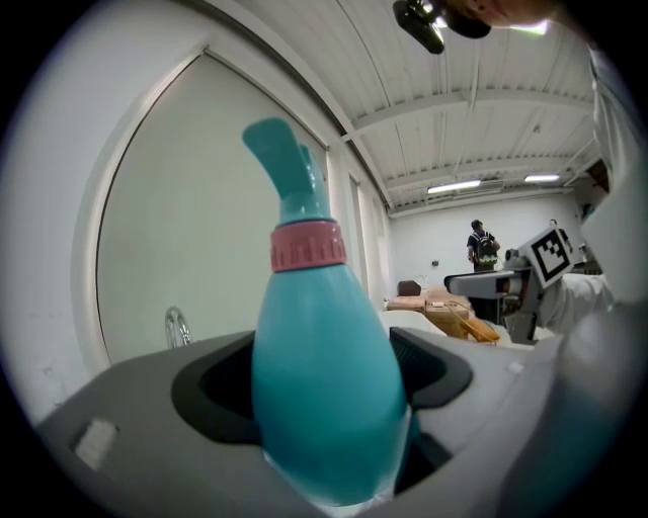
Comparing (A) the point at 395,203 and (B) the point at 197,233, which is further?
(A) the point at 395,203

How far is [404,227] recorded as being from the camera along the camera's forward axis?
147.51 inches

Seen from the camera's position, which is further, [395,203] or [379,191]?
[395,203]

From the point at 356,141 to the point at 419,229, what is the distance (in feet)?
9.521

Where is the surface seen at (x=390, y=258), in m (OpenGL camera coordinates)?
(1.377, -0.022, -3.098)

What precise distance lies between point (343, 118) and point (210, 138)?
1.396 metres

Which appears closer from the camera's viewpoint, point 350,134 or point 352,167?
point 350,134

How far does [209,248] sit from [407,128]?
2.507m

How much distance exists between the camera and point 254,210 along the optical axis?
29.51 inches

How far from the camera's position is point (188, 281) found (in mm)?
449

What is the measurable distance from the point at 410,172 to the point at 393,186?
0.433 m

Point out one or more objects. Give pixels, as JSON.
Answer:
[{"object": "spray bottle", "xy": [325, 384]}]

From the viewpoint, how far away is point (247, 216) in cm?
70.9

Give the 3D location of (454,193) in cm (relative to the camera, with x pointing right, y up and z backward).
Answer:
(301.4, 149.8, -280.3)

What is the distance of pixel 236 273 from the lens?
2.057 feet

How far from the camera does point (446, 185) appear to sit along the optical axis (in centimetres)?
227.8

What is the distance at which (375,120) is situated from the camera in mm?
1336

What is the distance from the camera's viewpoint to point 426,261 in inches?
135.38
